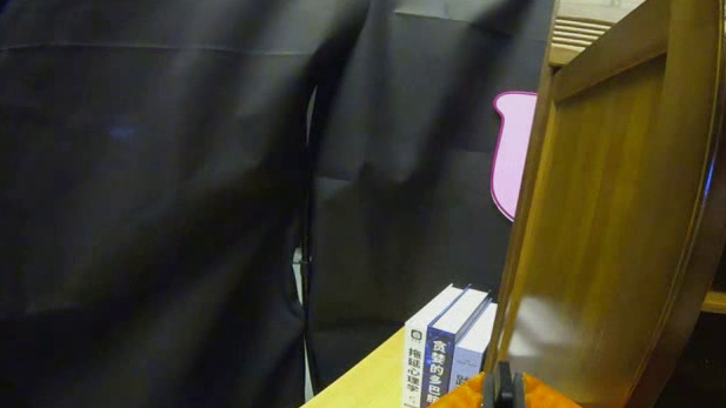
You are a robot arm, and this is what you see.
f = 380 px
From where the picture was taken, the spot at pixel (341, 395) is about 0.579 meters away.
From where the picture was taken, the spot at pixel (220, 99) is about 0.488 meters away.
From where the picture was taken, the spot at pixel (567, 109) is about 0.258 meters away.
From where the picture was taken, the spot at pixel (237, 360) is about 0.661 meters away.
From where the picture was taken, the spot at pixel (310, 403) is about 0.549 meters away.
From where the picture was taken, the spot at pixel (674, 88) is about 0.093 meters away.
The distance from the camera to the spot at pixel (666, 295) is 0.085 meters.
